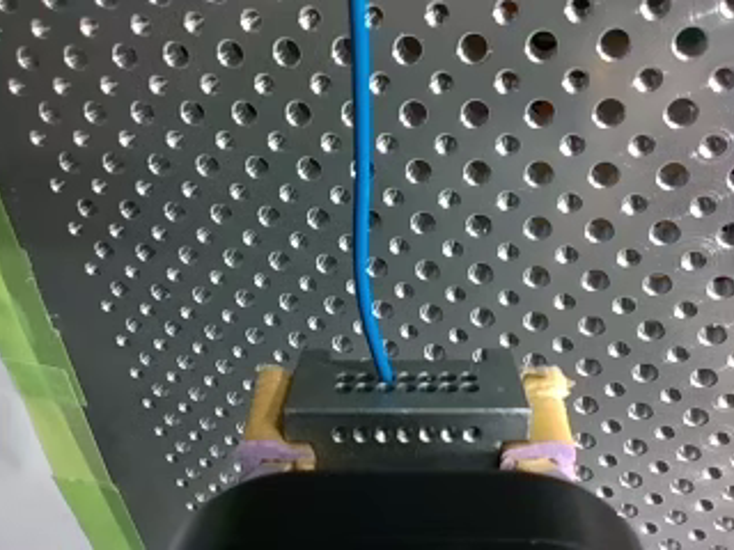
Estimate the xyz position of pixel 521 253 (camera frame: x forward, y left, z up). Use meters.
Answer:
(0.240, -0.054, 0.008)

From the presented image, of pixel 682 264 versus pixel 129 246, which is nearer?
pixel 682 264

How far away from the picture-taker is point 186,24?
22.9cm

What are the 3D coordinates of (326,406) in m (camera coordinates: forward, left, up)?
(0.117, 0.007, -0.022)

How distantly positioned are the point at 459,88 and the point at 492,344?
102 mm

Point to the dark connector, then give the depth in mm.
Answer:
(404, 388), 119 mm

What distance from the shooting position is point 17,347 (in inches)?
13.96

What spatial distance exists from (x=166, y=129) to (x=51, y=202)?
0.234 feet

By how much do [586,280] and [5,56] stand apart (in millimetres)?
222

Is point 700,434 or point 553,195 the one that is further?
point 700,434

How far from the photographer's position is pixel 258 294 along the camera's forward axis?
287mm

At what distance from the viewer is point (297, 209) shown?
0.845 ft

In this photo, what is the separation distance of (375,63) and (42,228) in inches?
6.67

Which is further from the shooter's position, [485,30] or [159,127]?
[159,127]

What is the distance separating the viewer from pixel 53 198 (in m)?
0.290

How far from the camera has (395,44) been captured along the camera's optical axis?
21.3cm

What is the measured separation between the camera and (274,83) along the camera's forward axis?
23.2 cm

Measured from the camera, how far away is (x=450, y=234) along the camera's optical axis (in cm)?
24.4
